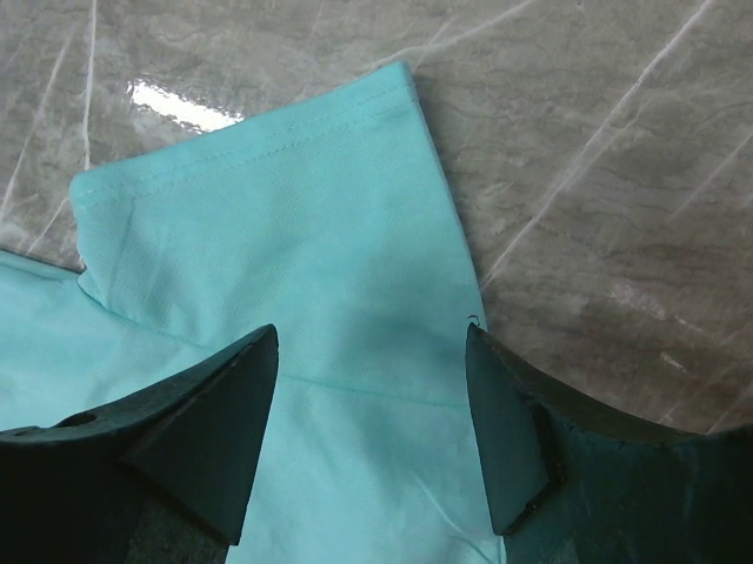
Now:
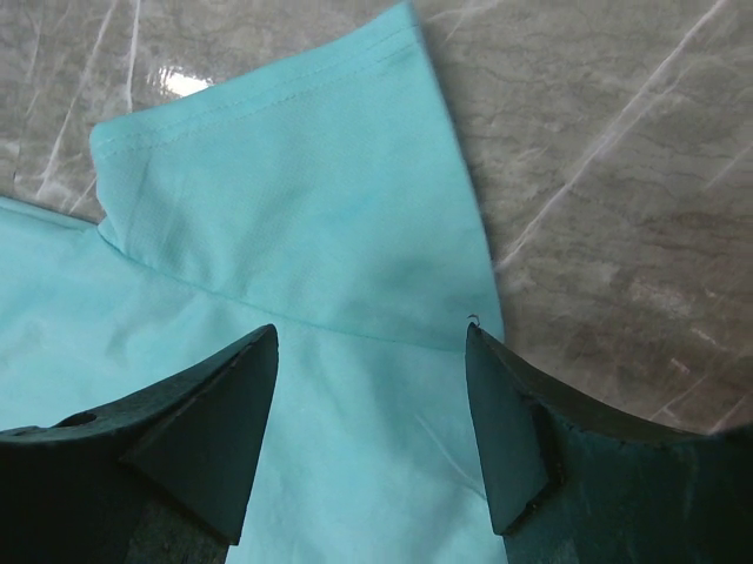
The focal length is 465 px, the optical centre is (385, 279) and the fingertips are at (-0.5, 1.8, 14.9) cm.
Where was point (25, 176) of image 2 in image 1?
out of view
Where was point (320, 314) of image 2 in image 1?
[311, 368]
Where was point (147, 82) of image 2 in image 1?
[105, 121]
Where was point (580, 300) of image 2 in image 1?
[551, 332]
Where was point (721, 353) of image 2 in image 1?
[692, 381]
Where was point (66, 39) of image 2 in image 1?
[18, 77]
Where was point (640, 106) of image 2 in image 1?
[603, 140]
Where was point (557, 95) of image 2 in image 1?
[521, 130]
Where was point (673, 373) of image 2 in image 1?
[646, 402]
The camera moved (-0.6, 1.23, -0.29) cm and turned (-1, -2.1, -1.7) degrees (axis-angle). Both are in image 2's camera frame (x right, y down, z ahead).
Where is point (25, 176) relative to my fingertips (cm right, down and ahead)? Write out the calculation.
Match in image 1: out of view, so can't triangulate
Depth: about 22.3 cm
Right of the camera: about -17.6 cm
Down from the camera: about -5.0 cm
From the fingertips = (right, down, depth) - fingertips = (-17.6, -5.0, 22.3) - (-0.5, 1.8, 14.9) = (-17.1, -6.8, 7.4) cm
Between the fingers? no
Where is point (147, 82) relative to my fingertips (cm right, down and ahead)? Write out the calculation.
Match in image 1: (105, 121)
Lens distortion: small
With the camera's turn undone = (105, 121) rotated by (1, 2.1, 1.7) degrees = (131, 107)
Parallax in y = 107 - 82 = 25 px
Pixels from centre = 107 - 279 = -172 px
Depth = (focal length * move down - pixels from centre * move ahead) / parallax = (465 * 1.23 - (-172) * (-0.29)) / 25 = (571.95 - 49.88) / 25 = 522.07 / 25 = 20.9 cm
Right of the camera: about -10.9 cm
Down from the camera: about -9.0 cm
From the fingertips = (right, down, depth) - fingertips = (-10.9, -9.0, 20.9) - (-0.5, 1.8, 14.9) = (-10.4, -10.8, 6.0) cm
Between the fingers? no
